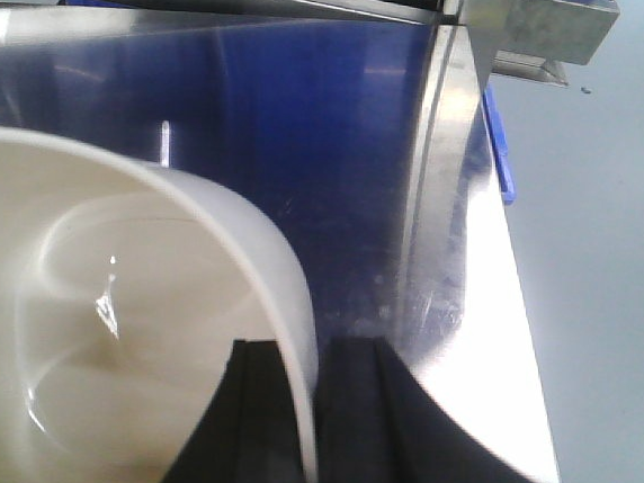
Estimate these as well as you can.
1. I want to know how far the surface at <452, 313> is from the white bin at <118, 312>. (Unit: inches) Return JSON.
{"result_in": 9.2}
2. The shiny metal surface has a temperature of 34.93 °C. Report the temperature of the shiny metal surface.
The shiny metal surface is at 34.93 °C.
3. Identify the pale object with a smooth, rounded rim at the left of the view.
A bowl or cup-like container.
4. Please give distance of the surface at <327, 301> from the surface at <75, 334>. (Unit: inches) Return JSON.
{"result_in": 7.9}
5. depth of the white bin at <118, 312>
(Unit: inches) Return JSON.
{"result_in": 6.6}
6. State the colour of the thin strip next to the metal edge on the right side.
The thin strip is blue.
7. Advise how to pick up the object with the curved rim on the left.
Gently pinch the rim, keeping it upright.
